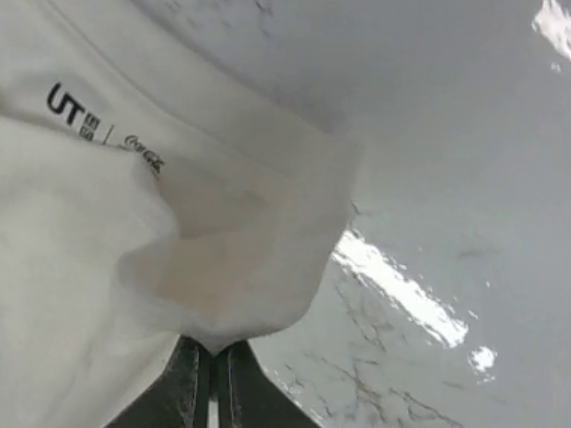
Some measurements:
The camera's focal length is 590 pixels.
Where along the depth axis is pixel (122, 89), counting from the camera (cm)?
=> 18.6 cm
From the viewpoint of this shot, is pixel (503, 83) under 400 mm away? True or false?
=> True
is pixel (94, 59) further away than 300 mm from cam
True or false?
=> False
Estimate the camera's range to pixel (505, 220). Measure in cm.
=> 17.8 cm
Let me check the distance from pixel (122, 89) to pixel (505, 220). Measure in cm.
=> 12.3 cm
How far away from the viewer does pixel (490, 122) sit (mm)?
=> 169 mm
